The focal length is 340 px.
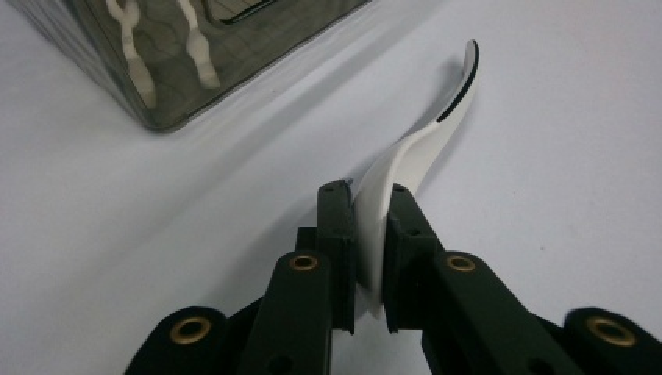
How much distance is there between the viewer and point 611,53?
0.18 metres

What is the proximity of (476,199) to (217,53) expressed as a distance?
115mm

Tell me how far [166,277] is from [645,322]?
0.15 meters

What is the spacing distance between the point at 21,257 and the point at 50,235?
0.01 m

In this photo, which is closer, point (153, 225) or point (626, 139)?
point (153, 225)

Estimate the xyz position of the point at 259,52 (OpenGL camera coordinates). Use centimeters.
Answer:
(-3.0, 5.9, -14.7)

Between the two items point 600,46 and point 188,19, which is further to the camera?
point 600,46

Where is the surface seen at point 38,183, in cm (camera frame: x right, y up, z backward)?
(-10.8, 0.1, -12.4)

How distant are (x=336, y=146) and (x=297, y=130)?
0.059ft

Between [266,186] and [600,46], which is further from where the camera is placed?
[600,46]

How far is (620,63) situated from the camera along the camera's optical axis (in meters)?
0.18

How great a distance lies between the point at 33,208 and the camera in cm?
11.9

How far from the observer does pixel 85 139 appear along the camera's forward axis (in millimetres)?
134

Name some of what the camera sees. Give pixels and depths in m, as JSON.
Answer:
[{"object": "spoon", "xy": [414, 147], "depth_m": 0.119}]

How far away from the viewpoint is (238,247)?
117 millimetres

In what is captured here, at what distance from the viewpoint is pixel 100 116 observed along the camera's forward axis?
0.14 meters

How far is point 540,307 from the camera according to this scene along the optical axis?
0.367 ft

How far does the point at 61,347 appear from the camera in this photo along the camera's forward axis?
0.10 metres
